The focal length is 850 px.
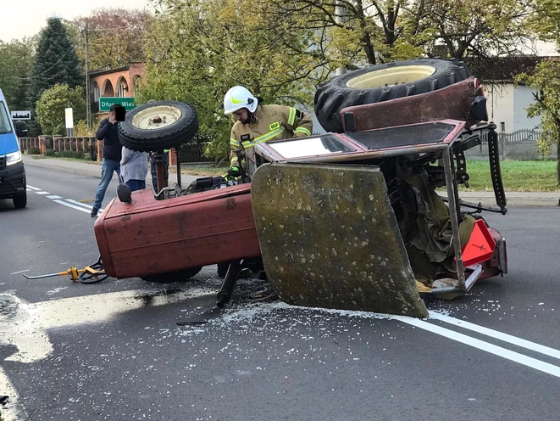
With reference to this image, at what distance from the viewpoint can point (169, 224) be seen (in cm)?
693

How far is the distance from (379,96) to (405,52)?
11.9 metres

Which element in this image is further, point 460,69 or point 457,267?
point 460,69

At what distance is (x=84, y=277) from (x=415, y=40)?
42.4 feet

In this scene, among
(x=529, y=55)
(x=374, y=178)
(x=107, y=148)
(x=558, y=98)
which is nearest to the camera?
(x=374, y=178)

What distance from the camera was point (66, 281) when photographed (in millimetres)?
9043

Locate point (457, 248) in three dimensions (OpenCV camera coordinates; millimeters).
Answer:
(1304, 279, 6321)

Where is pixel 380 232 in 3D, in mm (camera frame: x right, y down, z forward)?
(705, 158, 5982)

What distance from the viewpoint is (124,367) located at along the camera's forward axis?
226 inches

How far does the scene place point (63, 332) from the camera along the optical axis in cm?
684

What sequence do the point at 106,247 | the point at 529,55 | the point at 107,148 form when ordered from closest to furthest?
the point at 106,247 → the point at 107,148 → the point at 529,55

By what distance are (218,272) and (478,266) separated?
9.10 feet

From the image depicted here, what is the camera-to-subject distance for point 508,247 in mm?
9803

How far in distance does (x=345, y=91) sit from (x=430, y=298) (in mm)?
2319

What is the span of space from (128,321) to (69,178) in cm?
2438

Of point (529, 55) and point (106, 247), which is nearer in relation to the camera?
point (106, 247)

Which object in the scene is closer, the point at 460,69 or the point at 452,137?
the point at 452,137

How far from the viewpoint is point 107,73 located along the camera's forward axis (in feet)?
227

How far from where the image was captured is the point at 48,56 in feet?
255

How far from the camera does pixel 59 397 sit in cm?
519

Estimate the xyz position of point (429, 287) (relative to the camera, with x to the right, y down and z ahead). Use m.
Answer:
(1.20, 0.62, 6.87)

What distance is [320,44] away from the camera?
2286 cm

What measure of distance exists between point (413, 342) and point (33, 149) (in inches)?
2691
